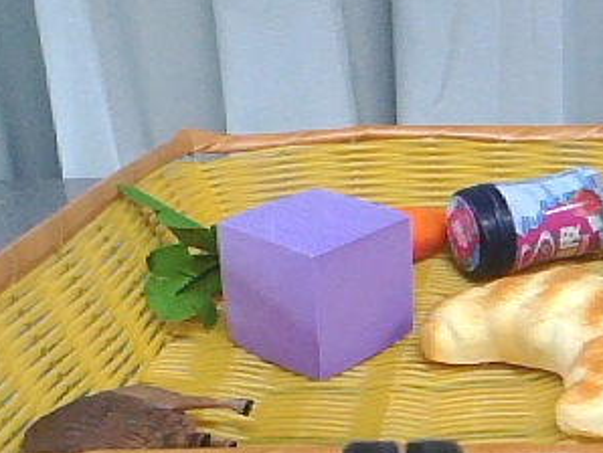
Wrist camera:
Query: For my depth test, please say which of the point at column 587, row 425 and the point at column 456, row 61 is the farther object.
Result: point at column 456, row 61
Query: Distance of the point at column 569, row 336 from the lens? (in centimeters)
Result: 36.4
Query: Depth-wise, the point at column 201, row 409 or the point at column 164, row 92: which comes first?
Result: point at column 201, row 409
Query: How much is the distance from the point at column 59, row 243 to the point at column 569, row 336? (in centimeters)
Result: 20.2
